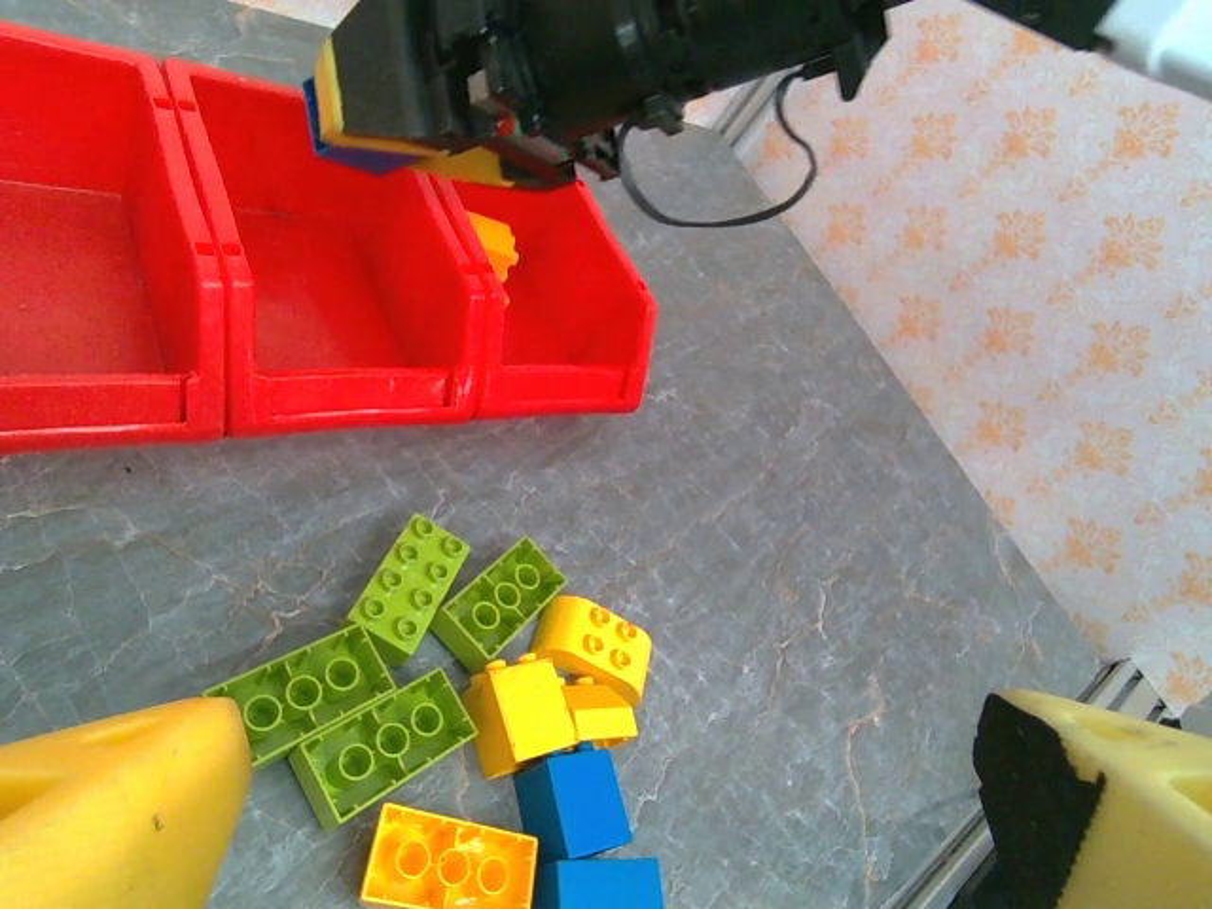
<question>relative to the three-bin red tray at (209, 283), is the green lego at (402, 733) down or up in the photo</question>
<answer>down</answer>
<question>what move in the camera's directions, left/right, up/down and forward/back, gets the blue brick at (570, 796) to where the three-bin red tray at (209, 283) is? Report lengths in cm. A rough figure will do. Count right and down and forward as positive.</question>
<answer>[-14, -21, -1]</answer>
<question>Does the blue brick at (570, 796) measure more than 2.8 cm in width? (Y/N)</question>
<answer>Y.</answer>
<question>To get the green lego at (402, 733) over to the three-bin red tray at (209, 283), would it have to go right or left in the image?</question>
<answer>left</answer>
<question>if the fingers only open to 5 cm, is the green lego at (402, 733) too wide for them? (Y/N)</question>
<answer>N.</answer>
